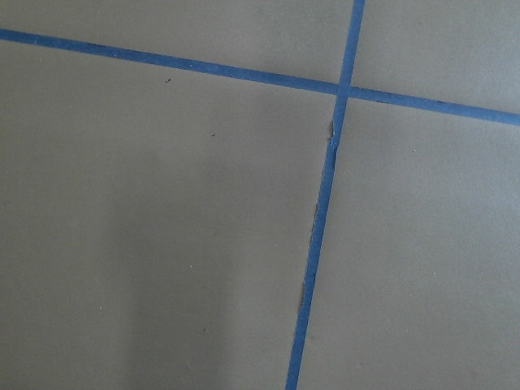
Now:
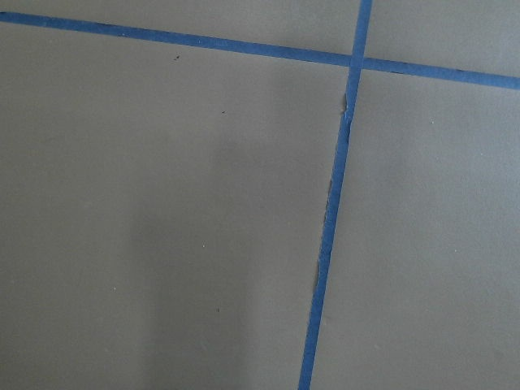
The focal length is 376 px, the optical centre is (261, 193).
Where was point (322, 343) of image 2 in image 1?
[306, 362]
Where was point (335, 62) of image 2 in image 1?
[322, 89]
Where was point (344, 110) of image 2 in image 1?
[330, 136]
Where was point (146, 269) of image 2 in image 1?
[133, 288]
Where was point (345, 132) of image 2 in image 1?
[332, 158]
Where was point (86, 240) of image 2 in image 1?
[73, 258]
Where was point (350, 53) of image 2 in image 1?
[337, 81]
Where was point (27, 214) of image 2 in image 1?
[13, 231]
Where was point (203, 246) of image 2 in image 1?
[191, 266]
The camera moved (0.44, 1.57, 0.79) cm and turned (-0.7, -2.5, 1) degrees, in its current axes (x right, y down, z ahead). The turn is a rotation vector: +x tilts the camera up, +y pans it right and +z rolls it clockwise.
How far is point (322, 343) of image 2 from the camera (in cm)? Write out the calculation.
In image 1: (306, 362)
Lens distortion: small
Corrected for the turn = (306, 362) rotated by (0.7, 2.5, -1) degrees = (325, 357)
Disparity in y = 357 - 343 = 14 px
Pixels from centre = 357 - 193 = 164 px
Depth = (focal length * move down - pixels from centre * move ahead) / disparity = (376 * 1.57 - 164 * 0.79) / 14 = (590.32 - 129.56) / 14 = 460.76 / 14 = 32.9 cm
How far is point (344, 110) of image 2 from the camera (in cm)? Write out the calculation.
In image 1: (330, 136)
Lens distortion: small
Corrected for the turn = (330, 136) rotated by (0.7, 2.5, -1) degrees = (346, 129)
Disparity in y = 129 - 110 = 19 px
Pixels from centre = 129 - 193 = -64 px
Depth = (focal length * move down - pixels from centre * move ahead) / disparity = (376 * 1.57 - (-64) * 0.79) / 19 = (590.32 - (-50.56)) / 19 = 640.88 / 19 = 33.7 cm
